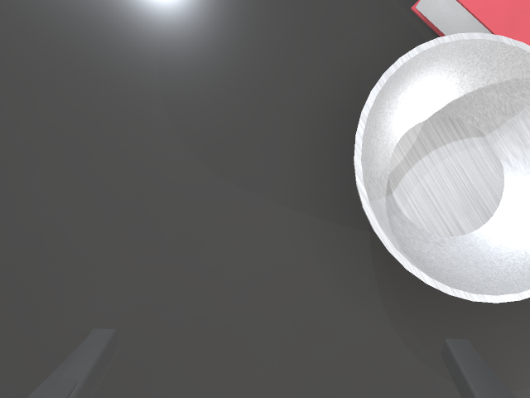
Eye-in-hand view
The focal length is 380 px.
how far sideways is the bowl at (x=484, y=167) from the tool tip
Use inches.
It's 4.1 in to the right.

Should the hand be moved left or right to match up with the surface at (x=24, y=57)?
Left for the surface at (x=24, y=57).

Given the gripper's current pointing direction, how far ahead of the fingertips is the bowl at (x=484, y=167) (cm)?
About 10.7 cm.

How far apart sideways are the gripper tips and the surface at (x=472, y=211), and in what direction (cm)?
9.7 cm to the right, approximately.

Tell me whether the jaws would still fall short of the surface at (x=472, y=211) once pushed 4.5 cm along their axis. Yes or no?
yes

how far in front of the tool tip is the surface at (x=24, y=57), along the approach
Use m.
I'd say 0.113 m.

